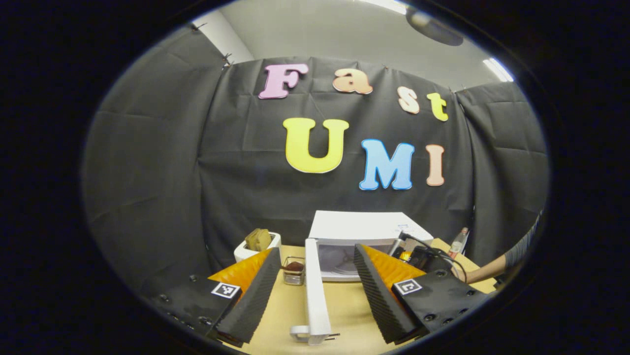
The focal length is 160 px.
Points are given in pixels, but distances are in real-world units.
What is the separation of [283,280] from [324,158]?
0.69 meters

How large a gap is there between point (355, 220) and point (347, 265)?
0.805ft

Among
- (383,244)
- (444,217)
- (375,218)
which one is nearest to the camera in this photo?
(383,244)

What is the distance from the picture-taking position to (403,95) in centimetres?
81.9

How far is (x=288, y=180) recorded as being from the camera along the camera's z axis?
0.79m

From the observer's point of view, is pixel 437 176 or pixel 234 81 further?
pixel 437 176

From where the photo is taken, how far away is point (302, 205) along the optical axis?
0.80 metres

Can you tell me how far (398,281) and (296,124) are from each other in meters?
0.83

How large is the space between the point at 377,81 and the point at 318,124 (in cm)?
58.5

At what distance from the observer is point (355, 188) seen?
830 millimetres

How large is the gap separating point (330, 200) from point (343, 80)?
85.2cm

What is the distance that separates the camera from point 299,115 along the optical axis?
2.589 ft

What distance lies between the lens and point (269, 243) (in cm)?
56.7

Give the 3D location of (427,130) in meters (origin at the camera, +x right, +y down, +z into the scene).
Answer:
(0.768, -0.389, 0.822)

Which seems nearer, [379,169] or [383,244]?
[383,244]

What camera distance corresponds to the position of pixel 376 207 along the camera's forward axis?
0.84 m

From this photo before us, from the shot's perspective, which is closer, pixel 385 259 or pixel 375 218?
pixel 385 259

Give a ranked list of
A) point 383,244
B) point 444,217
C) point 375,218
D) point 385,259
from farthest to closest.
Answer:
point 444,217 → point 375,218 → point 383,244 → point 385,259

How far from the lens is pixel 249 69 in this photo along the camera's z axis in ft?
2.35

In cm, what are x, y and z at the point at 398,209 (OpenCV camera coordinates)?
(50.9, 20.0, 84.3)

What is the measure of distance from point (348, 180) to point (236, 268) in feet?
2.55

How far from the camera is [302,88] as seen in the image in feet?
2.58

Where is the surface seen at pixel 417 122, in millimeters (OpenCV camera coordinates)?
(687, -444, 821)
